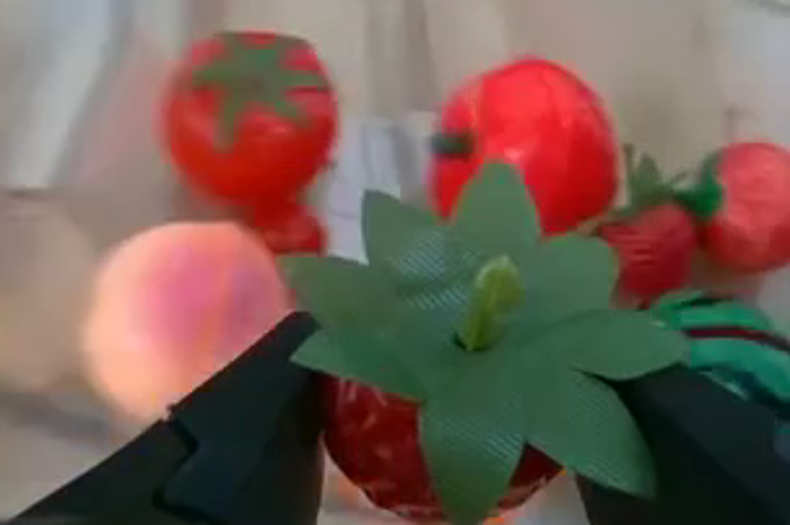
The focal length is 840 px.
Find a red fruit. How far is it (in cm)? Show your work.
Pixel: (523, 118)
Opposite edges: (439, 127), (616, 158)
Size in the image = sqrt((616 - 439)^2 + (158 - 127)^2) = 180 px
Actual size: about 5.4 cm
Depth = focal length * actual size / size in the image = 840 * 5.4 / 180 = 25.2 cm
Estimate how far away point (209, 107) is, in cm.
24.0
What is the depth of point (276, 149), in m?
0.241
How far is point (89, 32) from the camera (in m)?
0.309
